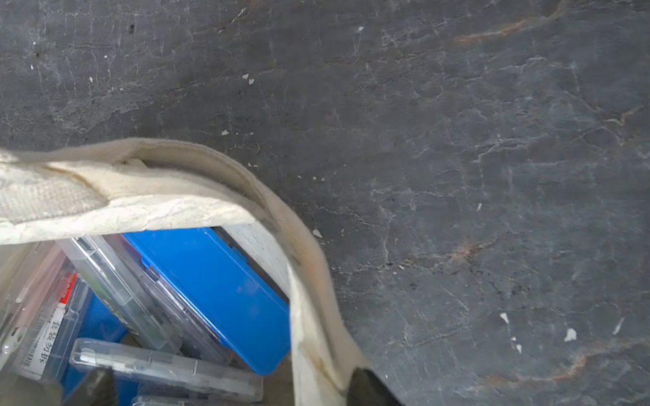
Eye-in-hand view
How far into the scene is the point at (75, 228), counting from the camera, in centimeters? Number only.
10.8

How far into the scene is the point at (530, 6), counting from the camera, in centimeters? Number only.
34.8

How far into the scene is the point at (612, 254), counting from the camera, in centimeters? Number only.
35.7

How far into the scene is the point at (164, 275), counting from the camera, in centimeters? Number only.
26.0

How far into the scene is the point at (572, 223), counting from the camera, in centimeters? Number only.
35.5

